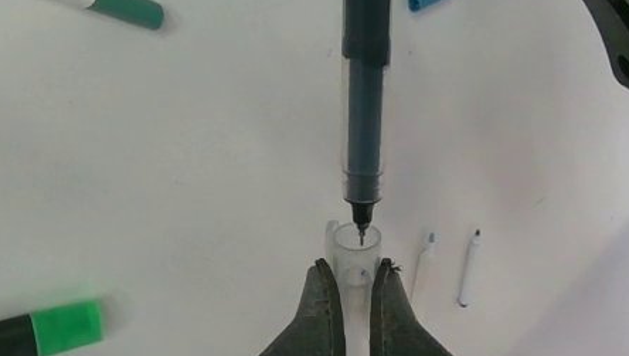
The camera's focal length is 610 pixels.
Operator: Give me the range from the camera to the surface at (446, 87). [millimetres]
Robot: About 413 millimetres
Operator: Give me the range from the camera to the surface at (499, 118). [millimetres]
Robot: About 461 millimetres
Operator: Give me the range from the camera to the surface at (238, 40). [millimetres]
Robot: About 314 millimetres
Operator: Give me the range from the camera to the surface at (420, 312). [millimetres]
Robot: About 527 millimetres
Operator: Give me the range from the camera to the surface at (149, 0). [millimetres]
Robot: About 278 millimetres
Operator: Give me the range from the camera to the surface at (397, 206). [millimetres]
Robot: About 443 millimetres
